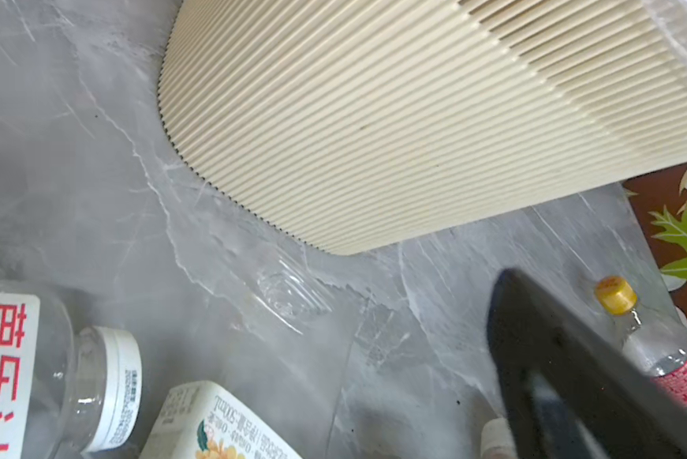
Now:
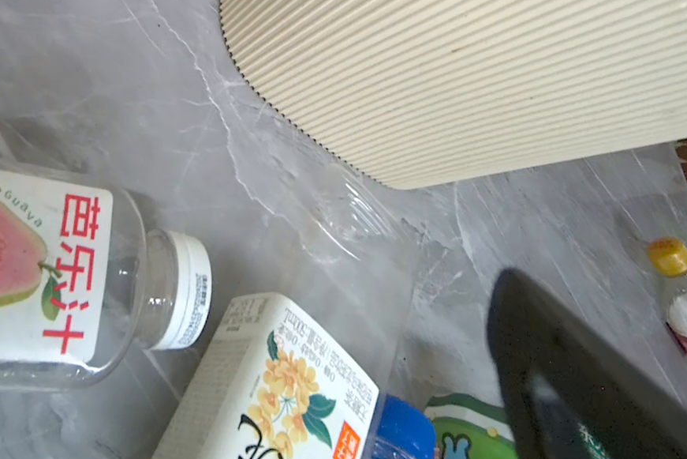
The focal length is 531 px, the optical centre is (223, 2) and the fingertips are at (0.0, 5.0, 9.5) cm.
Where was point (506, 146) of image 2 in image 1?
[430, 209]
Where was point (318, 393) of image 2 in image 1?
out of view
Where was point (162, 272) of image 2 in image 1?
[92, 372]
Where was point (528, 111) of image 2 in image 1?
[437, 177]
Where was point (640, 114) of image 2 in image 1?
[534, 174]
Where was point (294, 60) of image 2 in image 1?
[227, 140]
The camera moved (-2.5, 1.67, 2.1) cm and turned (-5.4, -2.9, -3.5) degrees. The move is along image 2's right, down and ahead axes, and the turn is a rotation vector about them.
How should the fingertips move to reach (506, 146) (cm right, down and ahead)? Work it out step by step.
Match in image 1: (430, 209)
Lens distortion: small
With the camera's turn undone = (430, 209) rotated by (5.4, 2.9, 3.5) degrees = (443, 170)
Parallax in x = 443 - 506 = -63 px
Pixels from centre = 443 - 223 = 220 px
Depth = (focal length * move right - pixels from centre * move ahead) / parallax = (531 * (-2.5) - 220 * 2.1) / (-63) = (-1327.5 - 462) / (-63) = -1789.5 / (-63) = 28.4 cm
Right of the camera: about 15.2 cm
Down from the camera: about 7.2 cm
Offset = (right, down, depth) - fingertips = (15.2, 7.2, 28.4) - (0.0, 5.0, 9.5) = (15.2, 2.2, 18.9) cm
Between the fingers? no
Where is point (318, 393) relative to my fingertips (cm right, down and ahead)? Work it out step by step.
Match in image 1: out of view, so can't triangulate
Estimated depth: about 20.3 cm
Right of the camera: about 3.6 cm
Down from the camera: about 14.0 cm
Offset = (right, down, depth) - fingertips = (3.6, 14.0, 20.3) - (0.0, 5.0, 9.5) = (3.6, 9.0, 10.8) cm
Between the fingers? no
